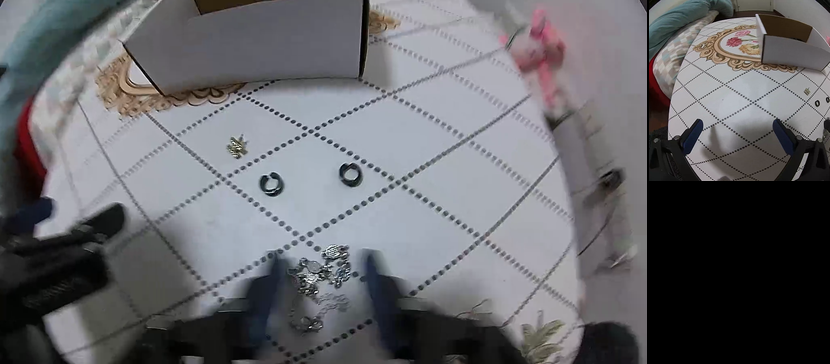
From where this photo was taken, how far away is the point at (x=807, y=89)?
134 millimetres
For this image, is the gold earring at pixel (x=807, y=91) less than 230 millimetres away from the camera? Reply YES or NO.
YES
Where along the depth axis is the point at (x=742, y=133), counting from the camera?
123 millimetres
